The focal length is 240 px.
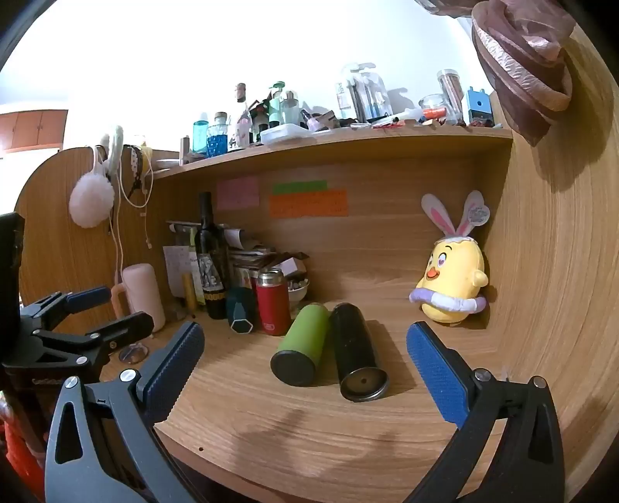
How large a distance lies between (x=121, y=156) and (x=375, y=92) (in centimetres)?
61.8

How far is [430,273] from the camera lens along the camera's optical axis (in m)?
0.43

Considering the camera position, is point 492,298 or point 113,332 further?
point 492,298

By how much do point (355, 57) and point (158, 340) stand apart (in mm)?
853

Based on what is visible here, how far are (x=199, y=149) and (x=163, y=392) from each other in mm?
599

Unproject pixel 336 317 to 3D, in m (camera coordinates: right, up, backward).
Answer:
(0.055, -0.108, -0.406)

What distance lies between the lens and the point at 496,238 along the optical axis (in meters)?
0.34

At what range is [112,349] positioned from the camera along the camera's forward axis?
0.333 ft

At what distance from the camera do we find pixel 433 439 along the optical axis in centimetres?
18.0

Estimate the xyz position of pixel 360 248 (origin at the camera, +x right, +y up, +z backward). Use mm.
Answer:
(139, 20, -579)

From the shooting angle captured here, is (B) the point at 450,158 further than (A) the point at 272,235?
No

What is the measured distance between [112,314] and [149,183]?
338 mm

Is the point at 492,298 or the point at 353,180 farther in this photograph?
the point at 353,180

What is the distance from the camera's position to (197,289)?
0.57m

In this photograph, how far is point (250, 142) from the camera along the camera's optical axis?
432mm

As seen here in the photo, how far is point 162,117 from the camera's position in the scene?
711mm

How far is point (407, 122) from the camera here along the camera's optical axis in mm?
288

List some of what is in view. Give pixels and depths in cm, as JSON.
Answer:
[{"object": "black cup", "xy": [356, 352], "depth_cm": 29.5}, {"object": "yellow chick toy", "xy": [453, 283], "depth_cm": 37.3}, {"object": "cluttered shelf", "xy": [348, 139], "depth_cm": 32.2}, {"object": "wooden worktop", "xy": [310, 437], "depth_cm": 21.7}, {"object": "green cup", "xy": [302, 344], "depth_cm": 32.1}]
